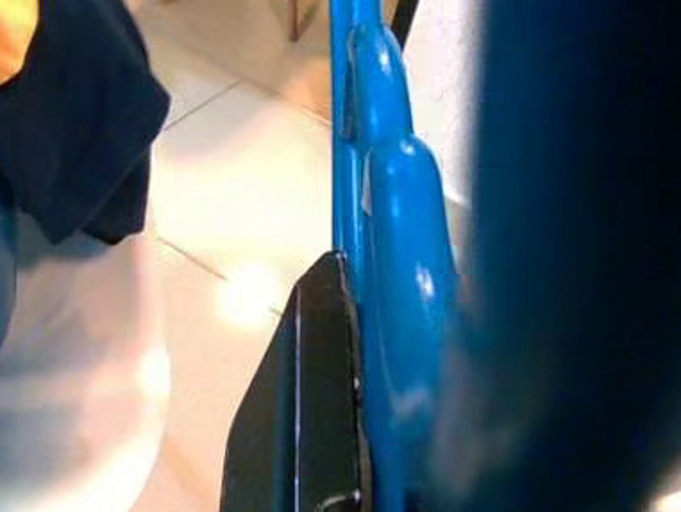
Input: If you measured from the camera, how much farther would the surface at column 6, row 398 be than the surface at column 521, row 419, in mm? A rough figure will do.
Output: Approx. 464 millimeters
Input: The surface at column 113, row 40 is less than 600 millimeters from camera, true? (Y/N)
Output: Y
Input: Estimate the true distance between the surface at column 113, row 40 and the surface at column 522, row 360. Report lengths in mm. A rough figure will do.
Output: Approx. 359 millimeters
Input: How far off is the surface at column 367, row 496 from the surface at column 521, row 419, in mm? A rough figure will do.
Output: Approx. 17 millimeters
